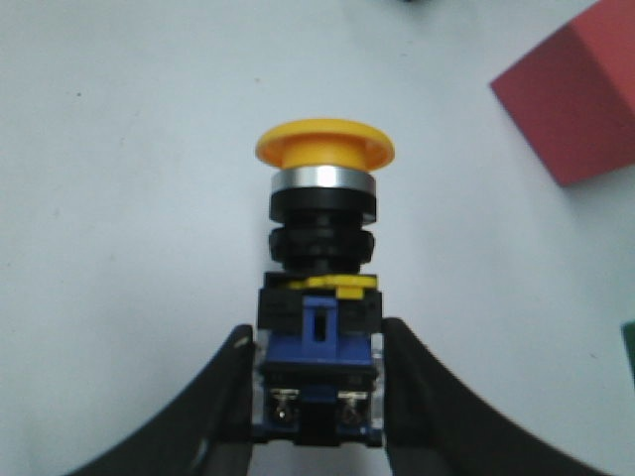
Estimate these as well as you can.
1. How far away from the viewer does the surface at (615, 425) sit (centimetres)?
~22.5 cm
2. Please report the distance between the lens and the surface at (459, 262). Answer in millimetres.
~221 mm
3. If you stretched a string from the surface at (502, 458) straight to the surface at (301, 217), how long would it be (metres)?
~0.064 m
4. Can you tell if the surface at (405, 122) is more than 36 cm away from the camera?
No
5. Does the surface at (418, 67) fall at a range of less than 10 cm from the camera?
No
